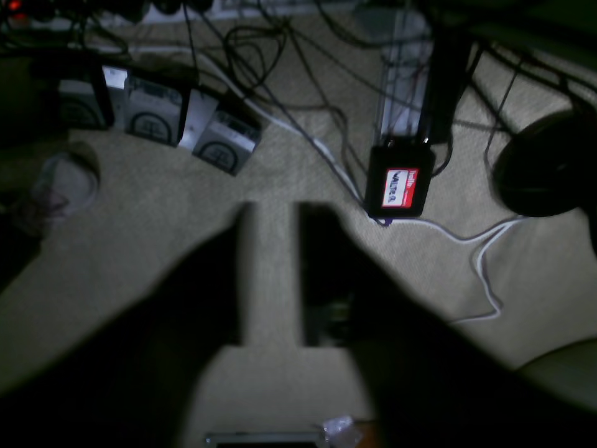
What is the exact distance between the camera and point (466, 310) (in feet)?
3.062

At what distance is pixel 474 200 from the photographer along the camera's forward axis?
0.741 metres

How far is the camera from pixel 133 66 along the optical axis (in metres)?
0.551

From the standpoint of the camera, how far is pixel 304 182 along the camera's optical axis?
68.5 cm

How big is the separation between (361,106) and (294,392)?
900 mm

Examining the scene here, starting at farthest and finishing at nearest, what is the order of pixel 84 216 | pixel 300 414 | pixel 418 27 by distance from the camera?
pixel 300 414 > pixel 84 216 > pixel 418 27

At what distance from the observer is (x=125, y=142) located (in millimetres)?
626

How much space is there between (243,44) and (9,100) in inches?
16.82

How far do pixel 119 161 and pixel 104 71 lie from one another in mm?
176

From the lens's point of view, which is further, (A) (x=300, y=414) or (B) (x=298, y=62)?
(A) (x=300, y=414)

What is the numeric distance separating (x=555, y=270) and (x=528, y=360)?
39.2 cm

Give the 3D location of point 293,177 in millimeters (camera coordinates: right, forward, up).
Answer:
(-11, 678, 94)

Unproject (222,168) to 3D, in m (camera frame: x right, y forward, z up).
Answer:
(-0.146, 0.638, 0.105)

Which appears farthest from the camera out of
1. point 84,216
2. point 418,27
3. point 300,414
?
point 300,414

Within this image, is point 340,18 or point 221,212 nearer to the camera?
point 340,18

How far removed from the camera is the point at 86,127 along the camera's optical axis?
23.00 inches

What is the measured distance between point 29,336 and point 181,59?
0.973 meters

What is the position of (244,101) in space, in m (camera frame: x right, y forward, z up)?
(-0.097, 0.593, 0.216)

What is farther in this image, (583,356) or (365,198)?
(583,356)

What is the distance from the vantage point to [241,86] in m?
0.578

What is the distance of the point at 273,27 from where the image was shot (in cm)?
52.4

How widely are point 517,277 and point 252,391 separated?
32.89 inches

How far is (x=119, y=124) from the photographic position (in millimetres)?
593
